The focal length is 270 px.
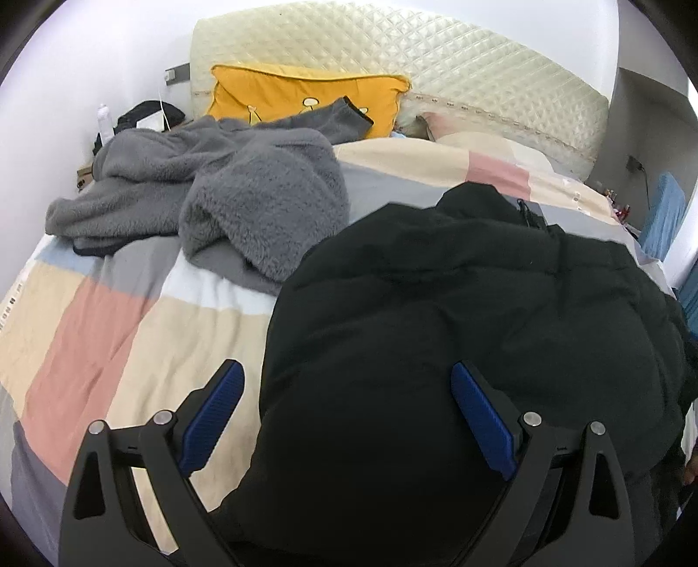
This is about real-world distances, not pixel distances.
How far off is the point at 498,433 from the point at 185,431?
98 millimetres

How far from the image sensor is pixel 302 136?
0.363 metres

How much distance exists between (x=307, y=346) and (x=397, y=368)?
0.043 m

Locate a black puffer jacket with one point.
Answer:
[458, 314]

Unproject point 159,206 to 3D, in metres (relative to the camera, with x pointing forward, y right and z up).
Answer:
(0.297, -0.262, 0.114)

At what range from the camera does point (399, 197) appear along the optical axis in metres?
0.405

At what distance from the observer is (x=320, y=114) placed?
58.2 centimetres

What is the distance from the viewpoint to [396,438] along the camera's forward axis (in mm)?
94

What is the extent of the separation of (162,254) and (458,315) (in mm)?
327

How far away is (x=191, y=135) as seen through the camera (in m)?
0.418

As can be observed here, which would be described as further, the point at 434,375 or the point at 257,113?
the point at 257,113

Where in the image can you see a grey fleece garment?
(227,192)

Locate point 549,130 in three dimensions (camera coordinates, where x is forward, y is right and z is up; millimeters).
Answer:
(696, 812, 624)

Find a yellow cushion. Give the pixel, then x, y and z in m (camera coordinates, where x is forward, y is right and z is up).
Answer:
(301, 96), at (0.641, -0.132, 0.565)

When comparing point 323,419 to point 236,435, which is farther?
point 236,435

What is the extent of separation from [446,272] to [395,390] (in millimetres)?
71

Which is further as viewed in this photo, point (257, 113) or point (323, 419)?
point (257, 113)

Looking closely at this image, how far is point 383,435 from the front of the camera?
0.311 feet

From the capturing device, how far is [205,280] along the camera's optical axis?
267 millimetres

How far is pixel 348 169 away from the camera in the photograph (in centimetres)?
43.1

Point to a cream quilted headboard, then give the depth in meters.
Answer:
(436,74), 0.661 meters
